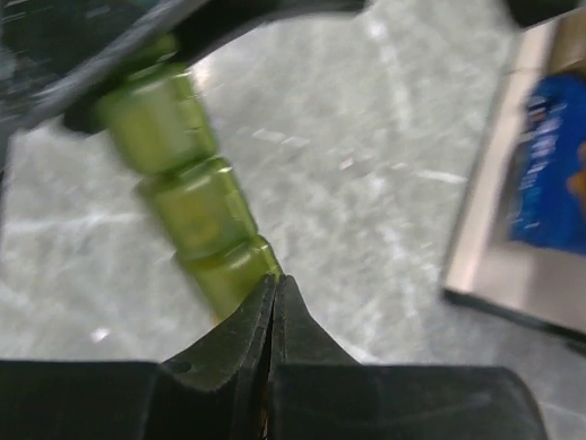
Operator: distance from camera to the point at (388,311)?
Robot: 43.1 centimetres.
Operator: Determine the distance from the point at (394,71) to the point at (147,167).
Robot: 33.5 centimetres.
Operator: what depth is the point at (559,295) at
Robot: 48.6 centimetres.
Operator: depth from camera for the point at (580,6)
Robot: 11.9 centimetres.
Operator: What is the depth value of the point at (147,167)?
Robot: 12.6 centimetres.
Operator: In terms of distance from the camera, does the point at (221,141) exceed the point at (394,71)?
Robot: No.
